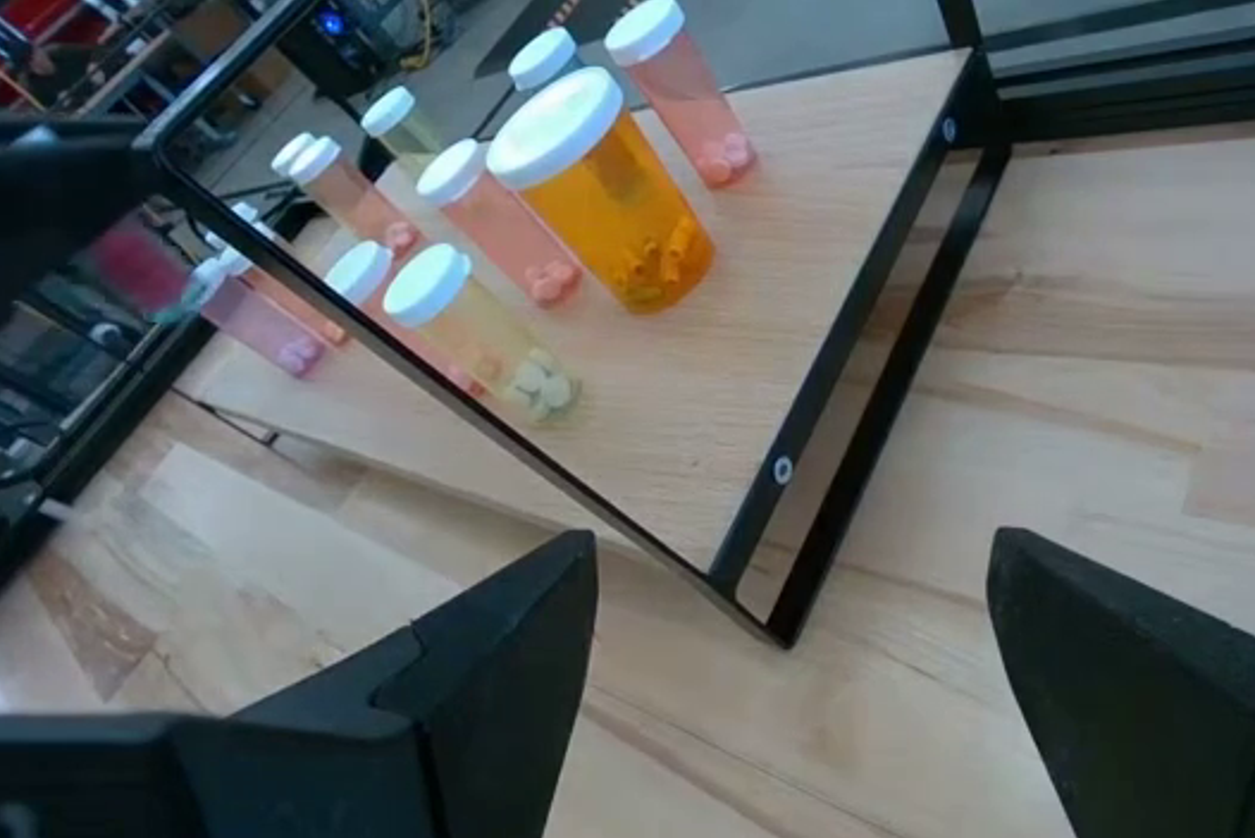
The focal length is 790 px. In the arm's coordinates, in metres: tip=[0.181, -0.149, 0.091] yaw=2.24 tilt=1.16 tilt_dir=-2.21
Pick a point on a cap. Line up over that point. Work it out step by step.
Cap: pixel (559, 125)
Where the gripper would land: (999, 781)
Error right in the picture ≈ -0.044 m
Error up in the picture ≈ 0.128 m
Picture right, in the arm's axes = (cos(yaw), sin(yaw)) = (cos(2.24), sin(2.24)) = (-0.620, 0.784)
Picture up, in the arm's axes = (-sin(yaw), cos(yaw)) = (-0.784, -0.620)
Move = error right × picture right + error up × picture up = -0.044 × (-0.620, 0.784) + 0.128 × (-0.784, -0.620) = (-0.073, -0.114) m
Target = tip + move = (0.181, -0.149) + (-0.073, -0.114) = (0.108, -0.263) m
Distance to move = √((-0.073)² + (-0.114)²) = 0.135 m
Lined up already (within 0.02 m)? 0.135 ≥ 0.02, so no
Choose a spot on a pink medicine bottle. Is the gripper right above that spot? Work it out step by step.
Pink medicine bottle: pixel (650, 44)
Where the gripper would land: (999, 781)
Error right in the picture ≈ -0.025 m
Error up in the picture ≈ 0.167 m
Picture right, in the arm's axes = (cos(yaw), sin(yaw)) = (cos(2.24), sin(2.24)) = (-0.620, 0.784)
Picture up, in the arm's axes = (-sin(yaw), cos(yaw)) = (-0.784, -0.620)
Move = error right × picture right + error up × picture up = -0.025 × (-0.620, 0.784) + 0.167 × (-0.784, -0.620) = (-0.115, -0.123) m
Target = tip + move = (0.181, -0.149) + (-0.115, -0.123) = (0.066, -0.272) m
Distance to move = √((-0.115)² + (-0.123)²) = 0.168 m
Lined up (within 0.02 m)? 0.168 ≥ 0.02, so no
